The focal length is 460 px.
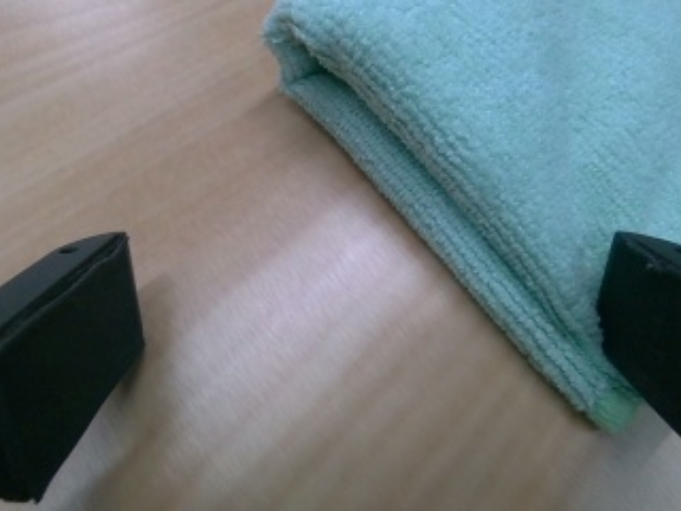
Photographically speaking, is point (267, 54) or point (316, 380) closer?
point (316, 380)

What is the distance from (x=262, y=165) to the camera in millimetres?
114

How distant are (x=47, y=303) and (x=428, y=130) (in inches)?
2.77

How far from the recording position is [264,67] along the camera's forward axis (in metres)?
0.127

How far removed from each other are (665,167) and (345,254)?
0.071 m

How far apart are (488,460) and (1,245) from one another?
0.113 meters

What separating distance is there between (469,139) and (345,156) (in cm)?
3.6

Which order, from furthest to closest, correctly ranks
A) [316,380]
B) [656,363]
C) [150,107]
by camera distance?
[150,107] > [316,380] > [656,363]

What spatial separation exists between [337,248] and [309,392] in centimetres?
3.3

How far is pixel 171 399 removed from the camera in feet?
0.296

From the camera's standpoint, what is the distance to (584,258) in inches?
3.43

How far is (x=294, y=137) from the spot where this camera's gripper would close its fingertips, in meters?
0.042

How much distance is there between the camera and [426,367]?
96 mm

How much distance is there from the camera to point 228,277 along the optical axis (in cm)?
10.1

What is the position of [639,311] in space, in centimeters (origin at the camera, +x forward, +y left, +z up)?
(7.5, -4.9, -0.9)

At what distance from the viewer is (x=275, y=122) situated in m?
0.119

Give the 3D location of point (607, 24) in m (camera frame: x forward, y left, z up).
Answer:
(0.109, -0.063, 0.055)

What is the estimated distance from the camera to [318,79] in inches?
4.09

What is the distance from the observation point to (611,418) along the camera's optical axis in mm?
89

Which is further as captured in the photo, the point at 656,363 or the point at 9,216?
the point at 9,216

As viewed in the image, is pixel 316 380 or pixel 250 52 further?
pixel 250 52

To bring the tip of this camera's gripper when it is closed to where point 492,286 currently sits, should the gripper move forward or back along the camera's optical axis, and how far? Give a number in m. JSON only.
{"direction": "back", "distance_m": 0.024}

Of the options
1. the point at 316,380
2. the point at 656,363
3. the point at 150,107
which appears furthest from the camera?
the point at 150,107

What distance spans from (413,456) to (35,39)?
0.145m

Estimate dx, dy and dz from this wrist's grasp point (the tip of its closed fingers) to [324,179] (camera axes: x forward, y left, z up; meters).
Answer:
(0.000, 0.013, 0.025)

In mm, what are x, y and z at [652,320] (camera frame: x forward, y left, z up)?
(73, -49, -10)

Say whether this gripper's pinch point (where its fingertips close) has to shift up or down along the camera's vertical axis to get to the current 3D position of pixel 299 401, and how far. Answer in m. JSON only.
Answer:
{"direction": "down", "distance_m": 0.023}
